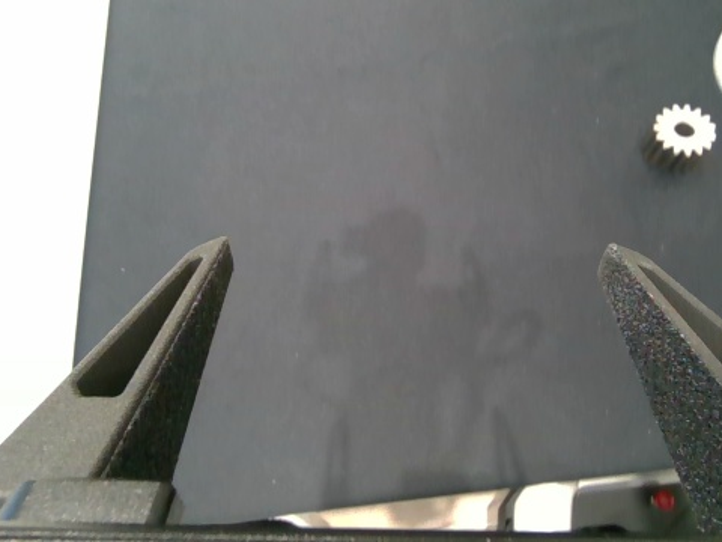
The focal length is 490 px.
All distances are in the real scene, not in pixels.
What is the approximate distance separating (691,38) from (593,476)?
1.202ft

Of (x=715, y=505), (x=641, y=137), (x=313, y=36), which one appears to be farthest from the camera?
(x=313, y=36)

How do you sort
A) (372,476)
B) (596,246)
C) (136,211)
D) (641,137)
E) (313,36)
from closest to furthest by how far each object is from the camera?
(372,476), (596,246), (641,137), (136,211), (313,36)

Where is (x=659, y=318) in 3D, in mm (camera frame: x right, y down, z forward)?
(61, 10, 97)

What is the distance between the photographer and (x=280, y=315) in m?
0.366

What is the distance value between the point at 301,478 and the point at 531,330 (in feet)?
0.613

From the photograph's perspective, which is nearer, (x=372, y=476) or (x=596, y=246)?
(x=372, y=476)

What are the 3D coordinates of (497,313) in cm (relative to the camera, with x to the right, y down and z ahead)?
(9.7, 3.1, 34.6)

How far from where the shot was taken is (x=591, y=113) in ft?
1.279

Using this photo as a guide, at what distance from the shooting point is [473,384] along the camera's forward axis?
33.3 centimetres

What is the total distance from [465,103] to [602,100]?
11.1 cm

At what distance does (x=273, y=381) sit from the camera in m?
0.351

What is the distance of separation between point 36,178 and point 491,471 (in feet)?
1.462

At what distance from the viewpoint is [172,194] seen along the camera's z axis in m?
0.412

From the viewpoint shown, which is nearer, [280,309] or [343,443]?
[343,443]

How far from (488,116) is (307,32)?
0.189 m

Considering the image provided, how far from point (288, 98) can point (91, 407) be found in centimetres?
39.7

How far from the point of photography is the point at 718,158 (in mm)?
363

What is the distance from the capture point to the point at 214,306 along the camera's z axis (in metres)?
0.113

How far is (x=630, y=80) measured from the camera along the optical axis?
0.395 meters

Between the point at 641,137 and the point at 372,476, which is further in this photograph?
the point at 641,137

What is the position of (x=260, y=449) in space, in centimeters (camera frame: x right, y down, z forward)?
(-6.8, 12.2, 33.6)

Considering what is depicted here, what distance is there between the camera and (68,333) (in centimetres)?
38.2
